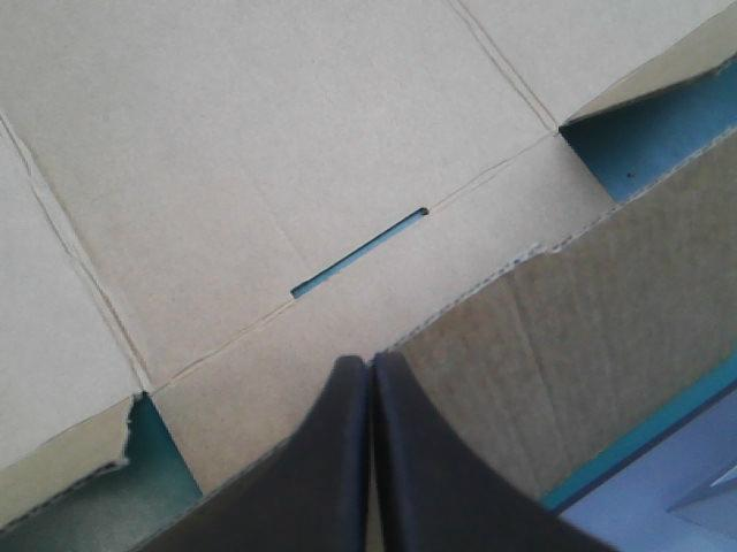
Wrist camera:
For this image, determine the depth of the point at (281, 244). Around 21.5 centimetres.
How far is the point at (183, 495) from where the picture was taken? Around 19.6 centimetres.
distance from camera to the point at (58, 445)? Around 19.4 centimetres.
Can you tell how far the point at (584, 132) is from the camera? Around 22.4 centimetres.
